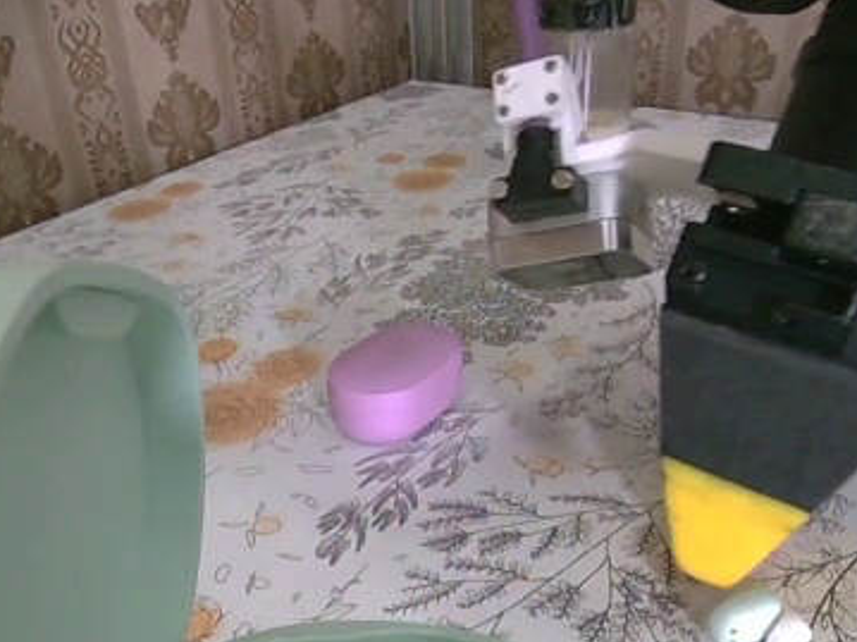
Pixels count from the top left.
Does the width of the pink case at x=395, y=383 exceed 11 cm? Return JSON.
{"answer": false}

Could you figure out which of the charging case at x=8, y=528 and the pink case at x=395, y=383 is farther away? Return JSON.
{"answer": "pink case"}

